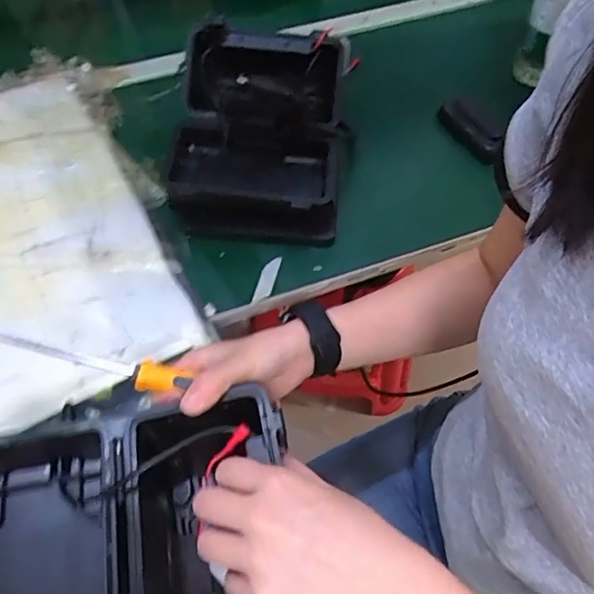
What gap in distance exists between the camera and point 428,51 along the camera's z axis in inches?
29.19

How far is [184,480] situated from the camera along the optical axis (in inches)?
15.52

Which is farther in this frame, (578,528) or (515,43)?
(515,43)

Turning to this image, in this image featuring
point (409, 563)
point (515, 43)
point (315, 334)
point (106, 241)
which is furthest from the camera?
point (515, 43)

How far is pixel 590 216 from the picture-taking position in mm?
244

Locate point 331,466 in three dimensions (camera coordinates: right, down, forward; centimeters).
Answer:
(3.9, 19.4, 59.3)

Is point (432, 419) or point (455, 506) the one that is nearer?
point (455, 506)

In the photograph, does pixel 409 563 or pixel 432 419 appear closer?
pixel 409 563

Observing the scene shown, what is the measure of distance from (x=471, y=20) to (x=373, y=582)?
77.6 cm

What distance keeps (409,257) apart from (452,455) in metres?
0.200

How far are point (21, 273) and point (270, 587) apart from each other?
39.3 centimetres

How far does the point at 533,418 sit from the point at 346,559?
126 mm

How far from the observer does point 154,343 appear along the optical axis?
47.2cm

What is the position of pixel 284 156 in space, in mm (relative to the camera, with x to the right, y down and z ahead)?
(-13, -153, 565)

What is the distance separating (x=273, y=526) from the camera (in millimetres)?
282

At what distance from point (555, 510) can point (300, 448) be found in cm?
87.2

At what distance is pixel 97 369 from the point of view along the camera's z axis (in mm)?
456

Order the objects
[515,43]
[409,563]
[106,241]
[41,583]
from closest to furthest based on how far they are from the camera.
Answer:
[409,563] → [41,583] → [106,241] → [515,43]

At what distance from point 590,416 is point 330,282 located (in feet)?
1.031

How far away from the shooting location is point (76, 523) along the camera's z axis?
0.342 m

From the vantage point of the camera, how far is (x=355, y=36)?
696mm

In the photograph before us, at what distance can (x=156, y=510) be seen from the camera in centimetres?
38.1

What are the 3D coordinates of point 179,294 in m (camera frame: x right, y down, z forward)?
(-0.115, -0.002, 0.503)
